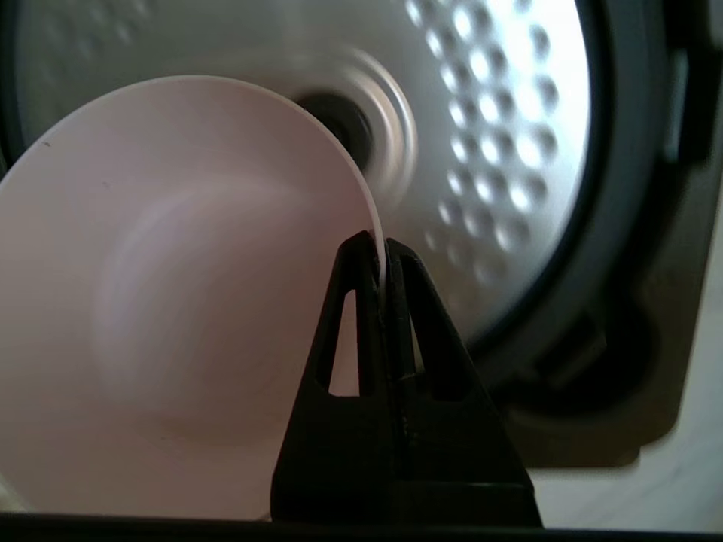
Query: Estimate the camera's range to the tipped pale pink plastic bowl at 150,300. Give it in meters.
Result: 0.177 meters
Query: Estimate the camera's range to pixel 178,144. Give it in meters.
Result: 0.162 meters
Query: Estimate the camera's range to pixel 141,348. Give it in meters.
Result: 0.177 meters
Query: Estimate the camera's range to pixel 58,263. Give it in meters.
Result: 0.165 meters
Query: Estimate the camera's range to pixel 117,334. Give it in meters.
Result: 0.176 meters
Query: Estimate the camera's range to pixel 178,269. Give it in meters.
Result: 0.177 meters
